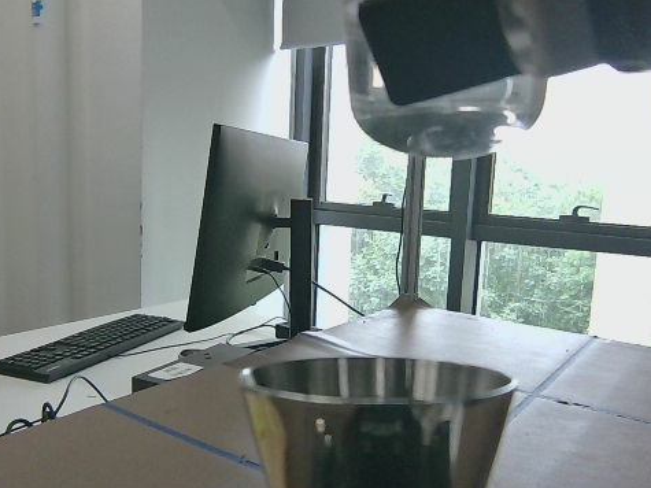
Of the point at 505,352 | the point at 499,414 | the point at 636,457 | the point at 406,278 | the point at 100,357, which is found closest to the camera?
the point at 499,414

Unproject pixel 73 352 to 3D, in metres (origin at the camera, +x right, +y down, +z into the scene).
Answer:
(-0.405, 0.175, 1.012)

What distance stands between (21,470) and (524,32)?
0.600 m

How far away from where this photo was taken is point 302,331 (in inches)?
42.33

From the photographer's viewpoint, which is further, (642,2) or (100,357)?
(100,357)

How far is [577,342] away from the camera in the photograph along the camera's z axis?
1.209 metres

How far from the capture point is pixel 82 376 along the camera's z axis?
956 mm

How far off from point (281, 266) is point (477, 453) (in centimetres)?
83.4

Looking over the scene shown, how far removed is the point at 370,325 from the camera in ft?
3.876

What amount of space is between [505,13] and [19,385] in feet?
3.075

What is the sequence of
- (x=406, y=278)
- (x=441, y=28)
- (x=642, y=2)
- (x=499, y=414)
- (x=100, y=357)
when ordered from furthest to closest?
(x=406, y=278) → (x=100, y=357) → (x=499, y=414) → (x=441, y=28) → (x=642, y=2)

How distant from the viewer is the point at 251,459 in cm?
63.8

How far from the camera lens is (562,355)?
110.5 cm

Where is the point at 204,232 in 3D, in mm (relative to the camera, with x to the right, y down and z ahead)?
(-166, -16, 878)

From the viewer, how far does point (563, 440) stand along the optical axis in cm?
73.9

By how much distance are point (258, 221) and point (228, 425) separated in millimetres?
351

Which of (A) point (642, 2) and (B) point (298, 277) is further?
(B) point (298, 277)

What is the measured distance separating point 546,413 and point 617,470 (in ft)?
0.538

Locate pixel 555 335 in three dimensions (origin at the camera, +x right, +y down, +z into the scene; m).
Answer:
(0.450, 0.179, 1.250)

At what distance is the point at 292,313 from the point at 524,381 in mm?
394

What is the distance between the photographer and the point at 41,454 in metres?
0.631

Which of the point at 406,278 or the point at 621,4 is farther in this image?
the point at 406,278

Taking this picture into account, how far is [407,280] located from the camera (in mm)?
1360
